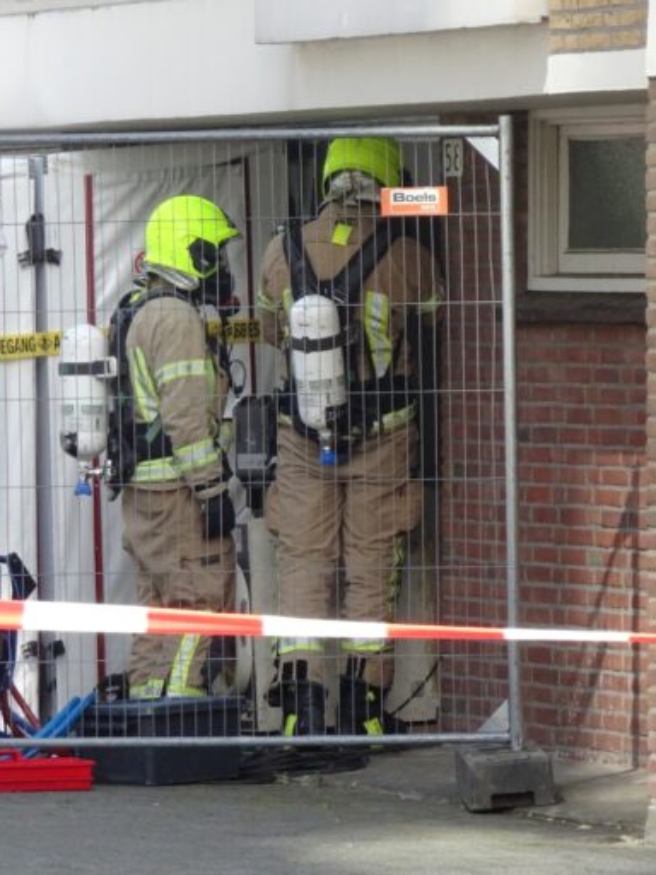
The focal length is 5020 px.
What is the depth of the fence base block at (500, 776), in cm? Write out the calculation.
Edge pixels: (455, 781), (554, 773)
True size ≈ 36.7 cm
Size in the image = √((554 − 455)² + (781 − 773)²) = 99 px
Distance = focal length × true size / size in the image = 5020 × 36.7 / 99 = 1860.9 cm
